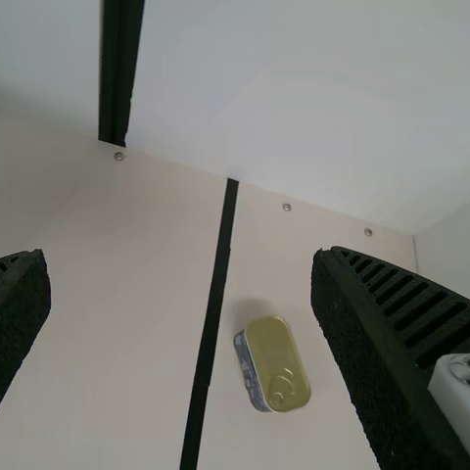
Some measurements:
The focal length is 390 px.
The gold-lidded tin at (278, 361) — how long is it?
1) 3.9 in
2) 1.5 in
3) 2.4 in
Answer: 1)
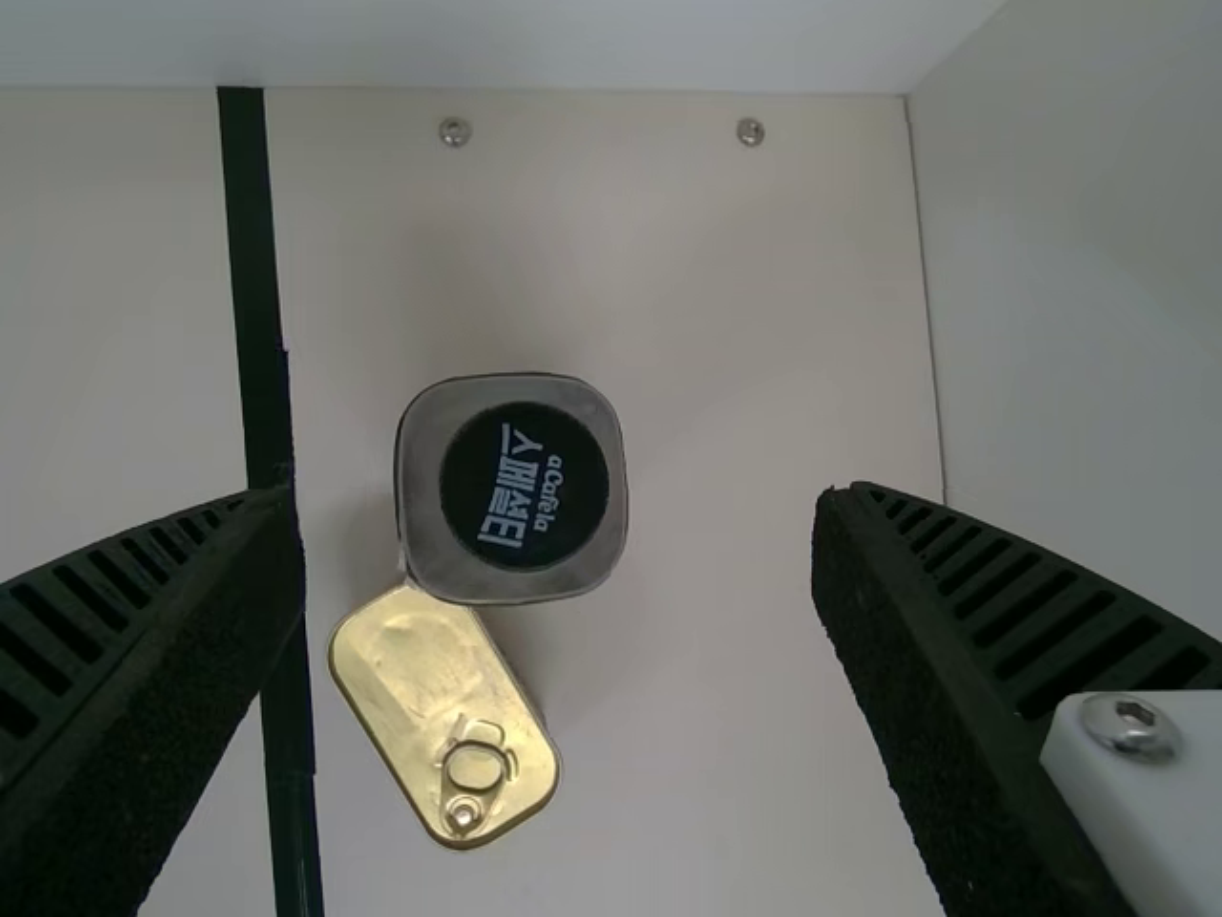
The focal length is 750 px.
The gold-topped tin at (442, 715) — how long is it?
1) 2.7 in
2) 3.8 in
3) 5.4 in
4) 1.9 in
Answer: 2)
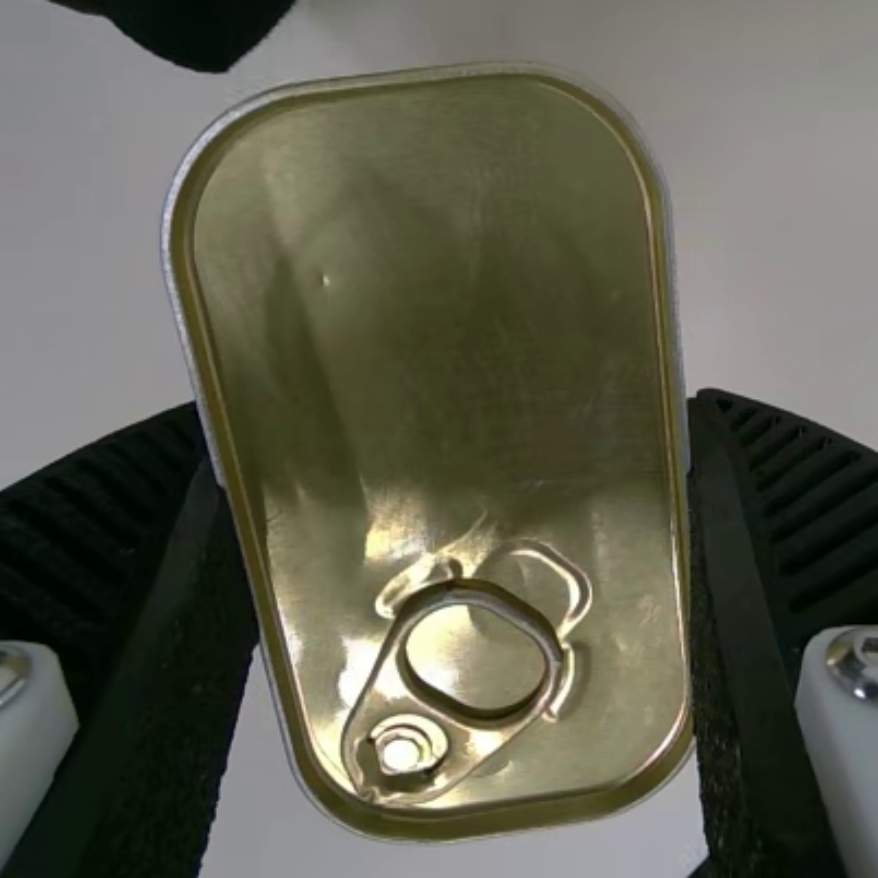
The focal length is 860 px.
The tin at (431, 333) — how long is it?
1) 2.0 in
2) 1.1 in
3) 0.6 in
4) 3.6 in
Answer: 4)
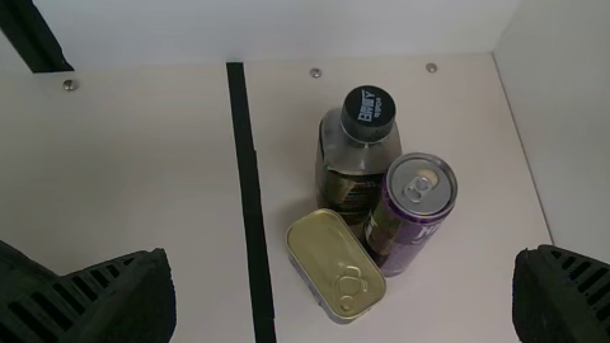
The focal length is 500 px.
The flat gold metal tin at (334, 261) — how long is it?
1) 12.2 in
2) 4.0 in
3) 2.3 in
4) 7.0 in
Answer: 2)
